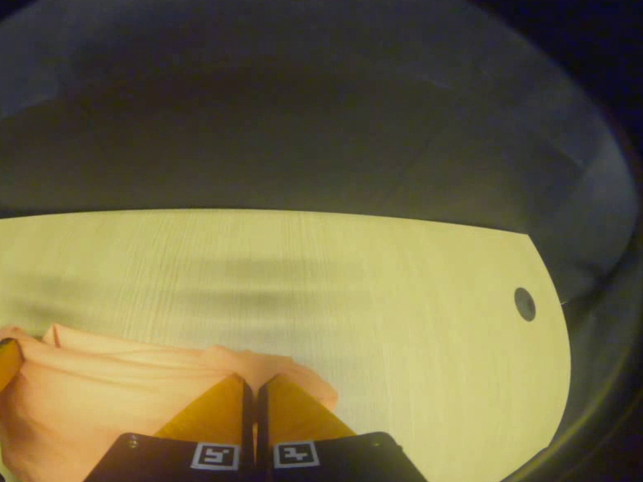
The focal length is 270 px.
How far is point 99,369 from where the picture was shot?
0.131 metres

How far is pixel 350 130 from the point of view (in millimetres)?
214

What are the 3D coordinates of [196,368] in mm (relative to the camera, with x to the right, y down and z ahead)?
(-91, 111, 162)

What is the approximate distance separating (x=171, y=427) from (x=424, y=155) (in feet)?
1.002

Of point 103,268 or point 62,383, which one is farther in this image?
point 103,268

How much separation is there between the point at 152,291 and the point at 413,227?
13.14 inches

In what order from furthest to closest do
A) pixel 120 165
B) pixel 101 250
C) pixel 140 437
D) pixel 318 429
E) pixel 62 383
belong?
pixel 101 250, pixel 120 165, pixel 62 383, pixel 318 429, pixel 140 437

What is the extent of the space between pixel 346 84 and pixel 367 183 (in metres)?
0.130

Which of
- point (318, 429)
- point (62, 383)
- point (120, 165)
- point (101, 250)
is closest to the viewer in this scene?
point (318, 429)

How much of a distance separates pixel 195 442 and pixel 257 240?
245 millimetres

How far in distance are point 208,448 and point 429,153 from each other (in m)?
0.300

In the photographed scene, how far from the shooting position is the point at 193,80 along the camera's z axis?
0.143 m

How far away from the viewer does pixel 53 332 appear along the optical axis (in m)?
0.130

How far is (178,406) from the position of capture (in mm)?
136

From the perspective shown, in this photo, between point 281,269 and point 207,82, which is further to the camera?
point 281,269

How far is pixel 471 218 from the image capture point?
37.7 centimetres

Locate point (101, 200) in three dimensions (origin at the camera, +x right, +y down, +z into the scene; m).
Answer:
(-0.250, -0.063, 0.225)

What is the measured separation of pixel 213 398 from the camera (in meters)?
0.092

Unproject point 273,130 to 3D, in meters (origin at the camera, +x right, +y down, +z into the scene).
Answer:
(-0.035, -0.107, 0.203)

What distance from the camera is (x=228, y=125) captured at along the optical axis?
18.8cm

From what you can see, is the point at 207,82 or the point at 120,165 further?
the point at 120,165

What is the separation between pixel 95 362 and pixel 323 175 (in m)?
0.292

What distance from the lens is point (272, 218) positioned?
0.311 meters
